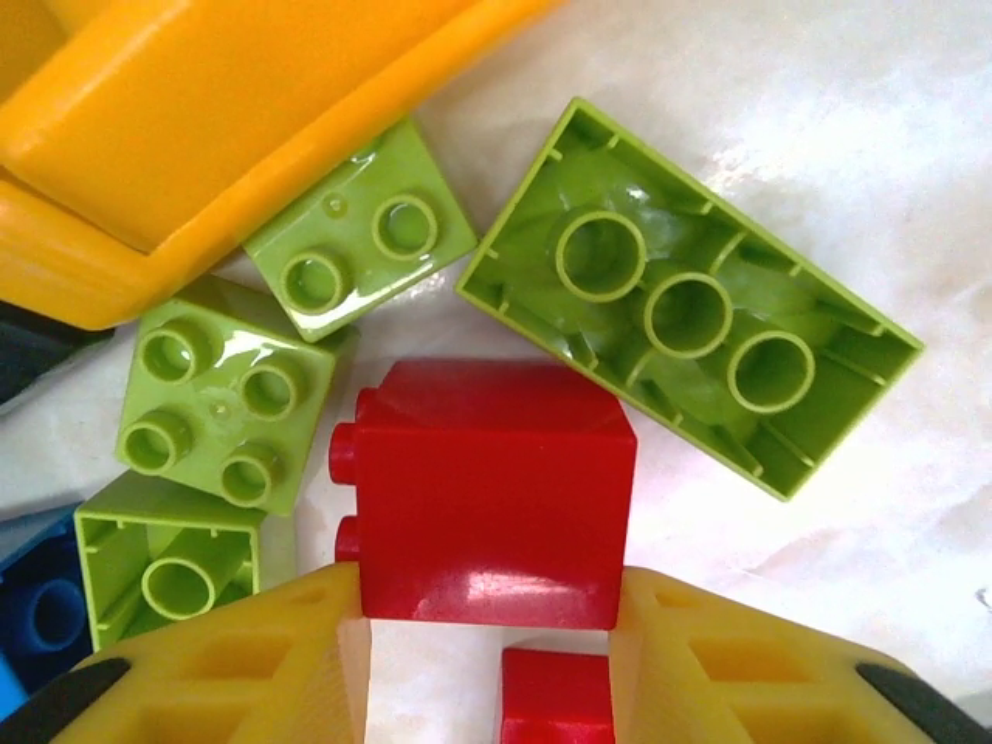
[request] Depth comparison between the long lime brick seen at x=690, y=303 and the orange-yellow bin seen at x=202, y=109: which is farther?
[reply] long lime brick
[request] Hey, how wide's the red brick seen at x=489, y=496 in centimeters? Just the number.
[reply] 4
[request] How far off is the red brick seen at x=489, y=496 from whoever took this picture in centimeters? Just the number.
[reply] 8
